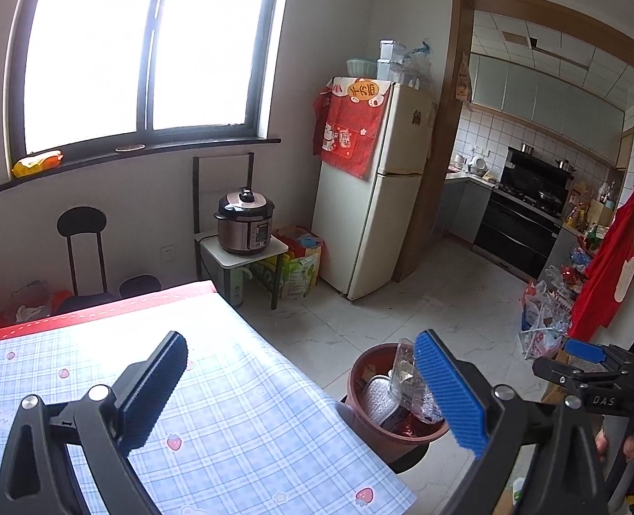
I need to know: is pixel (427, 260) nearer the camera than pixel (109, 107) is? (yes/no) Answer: No
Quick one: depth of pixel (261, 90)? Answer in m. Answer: 1.48
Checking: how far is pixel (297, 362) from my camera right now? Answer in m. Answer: 1.39
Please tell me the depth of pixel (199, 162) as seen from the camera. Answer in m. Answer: 1.33
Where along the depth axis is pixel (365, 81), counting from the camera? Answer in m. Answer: 1.33
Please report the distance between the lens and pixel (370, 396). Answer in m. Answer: 0.55
